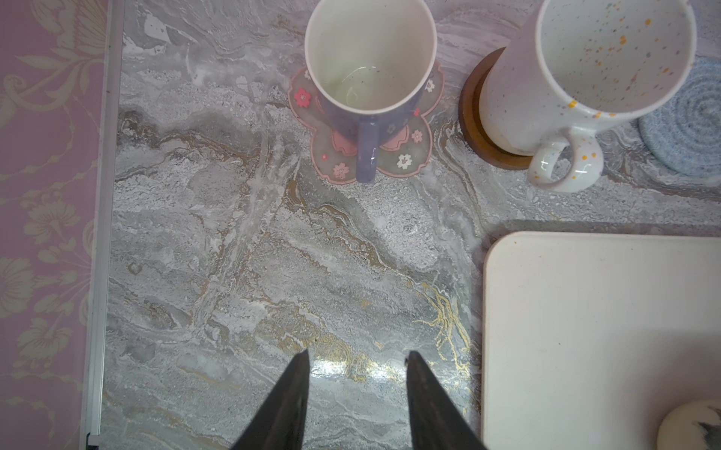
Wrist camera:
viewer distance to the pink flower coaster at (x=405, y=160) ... 249 millimetres
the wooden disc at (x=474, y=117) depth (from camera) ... 239 millimetres
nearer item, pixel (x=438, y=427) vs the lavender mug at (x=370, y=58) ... pixel (x=438, y=427)
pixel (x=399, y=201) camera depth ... 250 millimetres
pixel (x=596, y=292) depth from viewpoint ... 235 millimetres
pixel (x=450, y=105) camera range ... 252 millimetres
